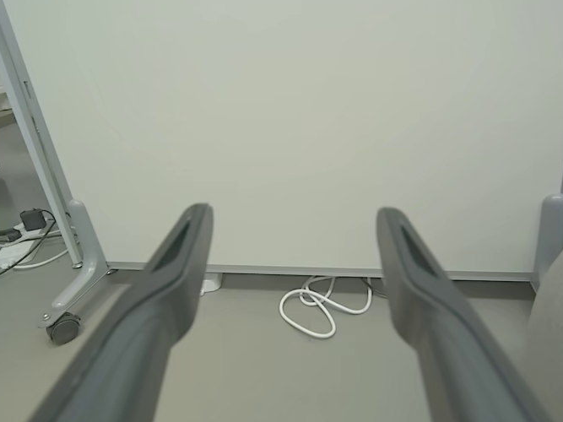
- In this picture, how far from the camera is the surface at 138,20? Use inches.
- 27.5 inches
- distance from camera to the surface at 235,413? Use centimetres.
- 67.5 centimetres
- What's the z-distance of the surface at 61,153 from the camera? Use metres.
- 0.877 metres
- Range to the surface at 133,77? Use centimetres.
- 75.1 centimetres
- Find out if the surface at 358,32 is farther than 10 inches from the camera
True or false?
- True
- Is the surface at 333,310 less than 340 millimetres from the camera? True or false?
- False
